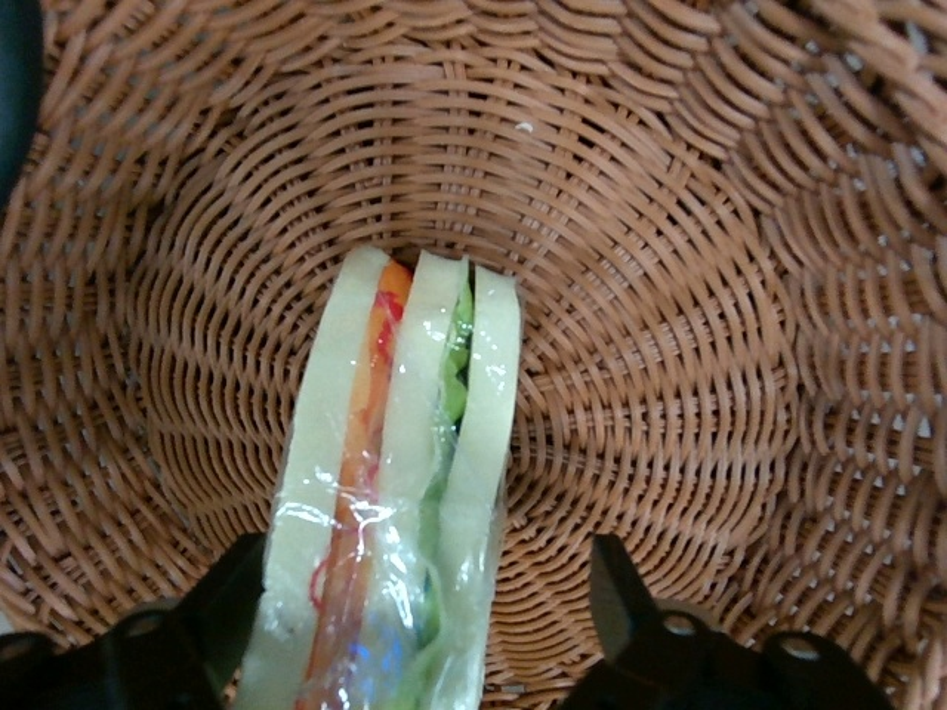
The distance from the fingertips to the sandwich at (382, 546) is 45 millimetres.
